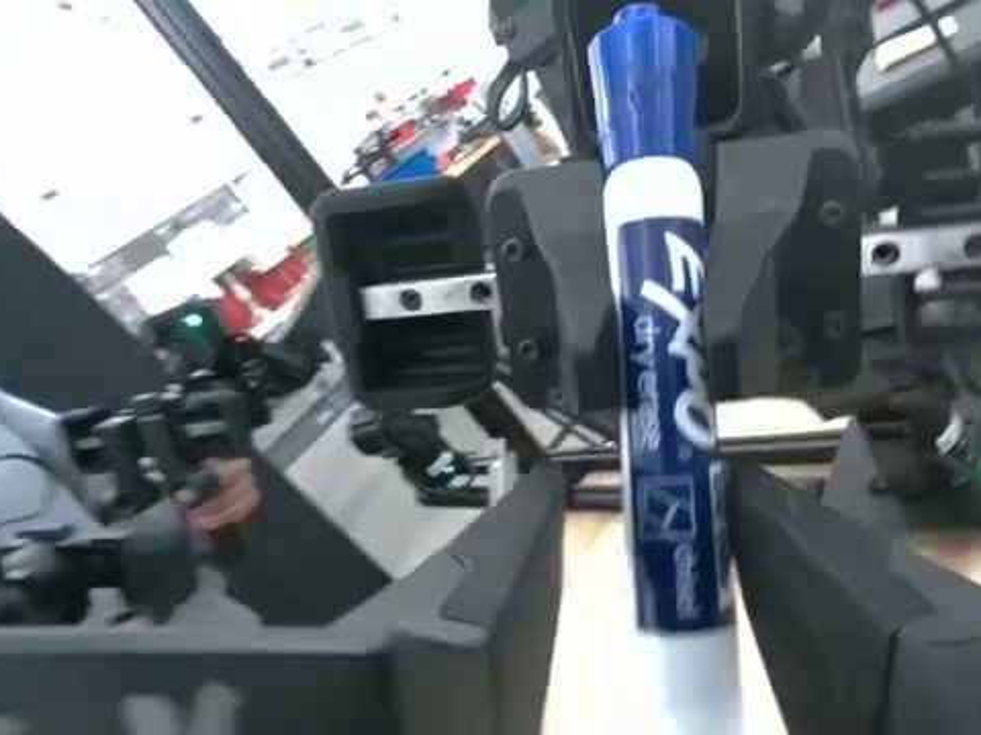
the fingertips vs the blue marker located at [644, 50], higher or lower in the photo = lower
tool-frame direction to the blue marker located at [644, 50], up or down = up
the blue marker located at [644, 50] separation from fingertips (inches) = 2.9
